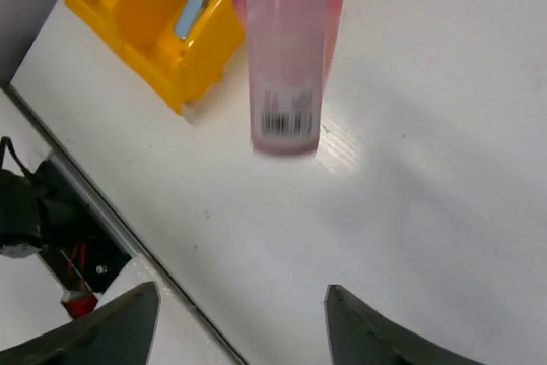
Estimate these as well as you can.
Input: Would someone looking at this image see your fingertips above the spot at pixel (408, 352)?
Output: yes
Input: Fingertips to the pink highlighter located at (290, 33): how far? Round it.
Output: 9 cm
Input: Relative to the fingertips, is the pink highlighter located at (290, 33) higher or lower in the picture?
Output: higher
